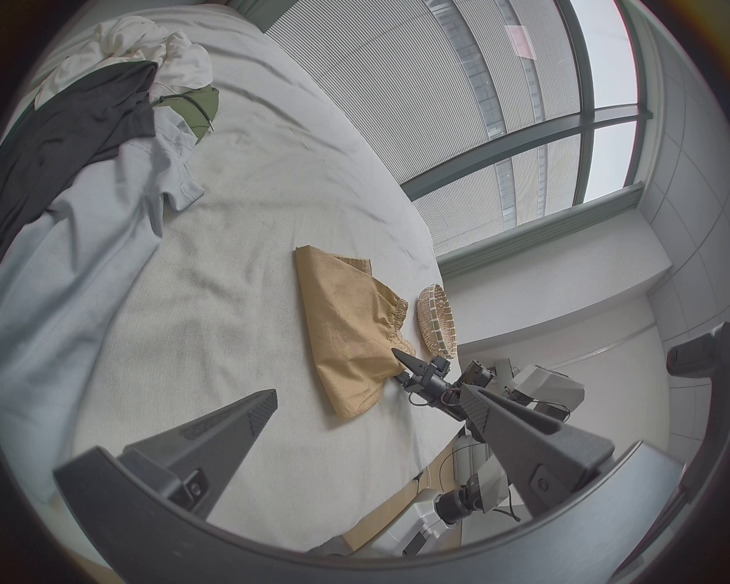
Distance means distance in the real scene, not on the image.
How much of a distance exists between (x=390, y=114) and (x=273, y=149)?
102.4 cm

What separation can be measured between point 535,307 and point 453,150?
5.162 ft

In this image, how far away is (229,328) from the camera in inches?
7.20

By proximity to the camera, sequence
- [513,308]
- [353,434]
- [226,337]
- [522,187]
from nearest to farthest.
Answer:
1. [226,337]
2. [353,434]
3. [522,187]
4. [513,308]

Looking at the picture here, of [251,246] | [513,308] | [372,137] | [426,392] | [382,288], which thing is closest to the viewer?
[251,246]

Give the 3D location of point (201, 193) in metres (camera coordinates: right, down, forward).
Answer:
(-0.196, -0.119, 0.178)

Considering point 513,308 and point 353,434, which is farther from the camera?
point 513,308

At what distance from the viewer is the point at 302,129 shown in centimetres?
39.8

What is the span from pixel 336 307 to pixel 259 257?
127 millimetres

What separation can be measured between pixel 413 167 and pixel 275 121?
1181mm

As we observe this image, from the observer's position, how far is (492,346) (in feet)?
6.561

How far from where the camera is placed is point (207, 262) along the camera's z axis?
17.9cm

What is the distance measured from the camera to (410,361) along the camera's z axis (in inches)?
14.10

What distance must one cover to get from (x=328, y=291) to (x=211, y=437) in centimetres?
24.2

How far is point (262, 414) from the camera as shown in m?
0.078

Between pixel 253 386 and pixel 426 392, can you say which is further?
pixel 426 392

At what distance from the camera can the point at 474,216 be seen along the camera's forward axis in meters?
1.500

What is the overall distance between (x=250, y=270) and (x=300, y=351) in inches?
4.88

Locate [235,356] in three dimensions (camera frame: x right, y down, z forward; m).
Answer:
(-0.135, 0.068, 0.178)

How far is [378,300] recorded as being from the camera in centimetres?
40.5

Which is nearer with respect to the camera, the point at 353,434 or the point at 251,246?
the point at 251,246

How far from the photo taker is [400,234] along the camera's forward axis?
0.790m

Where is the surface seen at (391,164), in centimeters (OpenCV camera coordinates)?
(18.4, -88.8, 120.8)
